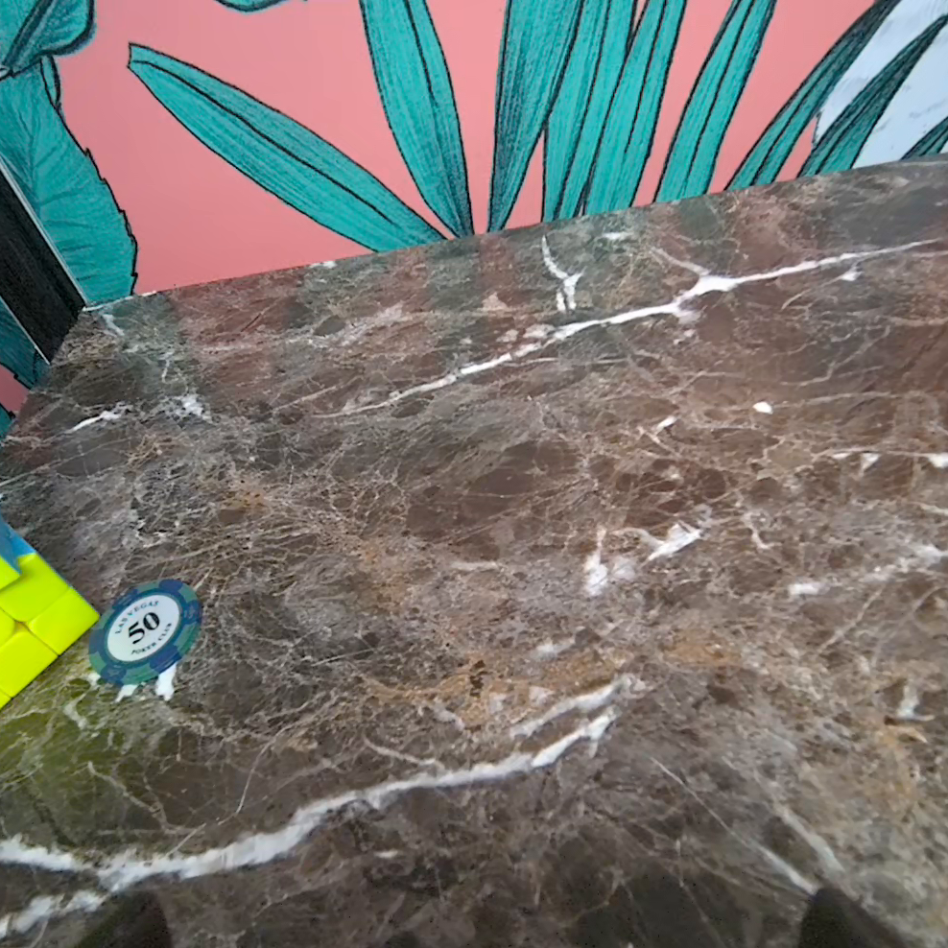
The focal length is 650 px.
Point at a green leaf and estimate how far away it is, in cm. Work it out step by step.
Location: (256, 137)
Endpoints: (258, 183), (298, 123)
Apparent size = √((298 - 258)² + (183 - 123)²) = 72 px
Actual size ≈ 3.9 cm
Depth = focal length · actual size / apparent size = 650 · 3.9 / 72 = 35.2 cm
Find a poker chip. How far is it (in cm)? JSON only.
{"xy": [147, 629], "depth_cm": 22.8}
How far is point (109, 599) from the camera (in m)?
0.24
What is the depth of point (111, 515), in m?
0.27
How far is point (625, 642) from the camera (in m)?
0.20
